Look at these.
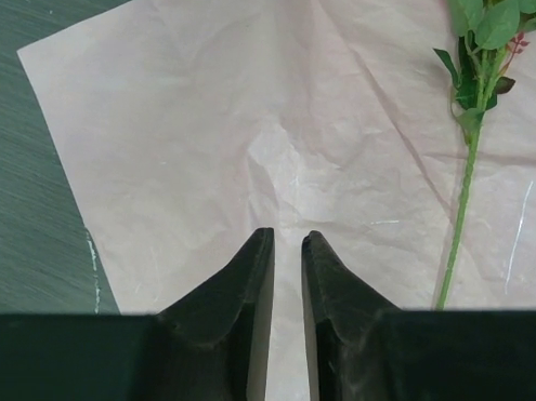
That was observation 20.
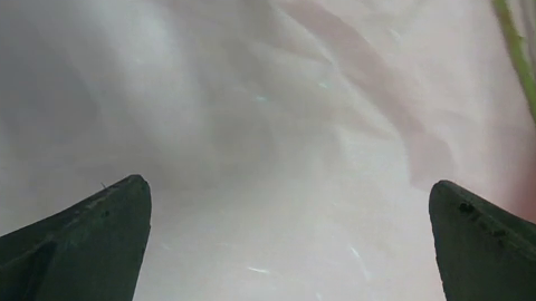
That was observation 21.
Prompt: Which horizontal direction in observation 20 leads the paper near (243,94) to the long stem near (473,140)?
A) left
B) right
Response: B)

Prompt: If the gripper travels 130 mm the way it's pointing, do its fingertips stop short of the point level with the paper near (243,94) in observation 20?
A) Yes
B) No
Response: A)

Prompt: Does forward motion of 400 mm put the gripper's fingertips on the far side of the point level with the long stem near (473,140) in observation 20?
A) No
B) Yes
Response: B)

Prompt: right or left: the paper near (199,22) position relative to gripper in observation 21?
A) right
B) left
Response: B)

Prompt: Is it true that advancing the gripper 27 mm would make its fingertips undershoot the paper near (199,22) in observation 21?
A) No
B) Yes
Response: B)

